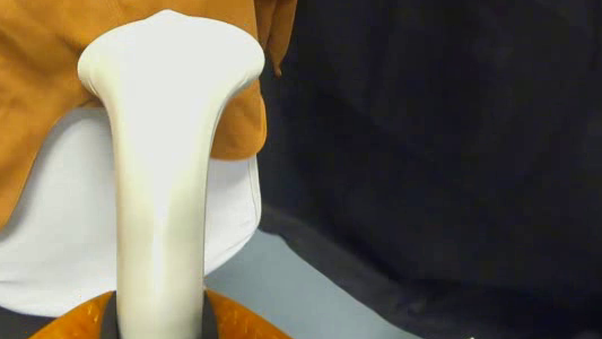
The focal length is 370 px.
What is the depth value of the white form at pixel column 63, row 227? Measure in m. 0.294 meters
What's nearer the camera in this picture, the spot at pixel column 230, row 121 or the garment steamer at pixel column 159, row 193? The garment steamer at pixel column 159, row 193
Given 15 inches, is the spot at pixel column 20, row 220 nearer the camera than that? Yep
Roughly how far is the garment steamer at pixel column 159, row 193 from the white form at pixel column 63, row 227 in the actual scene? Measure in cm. 25.2 centimeters
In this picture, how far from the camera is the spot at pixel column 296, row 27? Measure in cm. 75.2 centimeters
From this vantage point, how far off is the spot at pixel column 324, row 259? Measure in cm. 109.6 centimeters
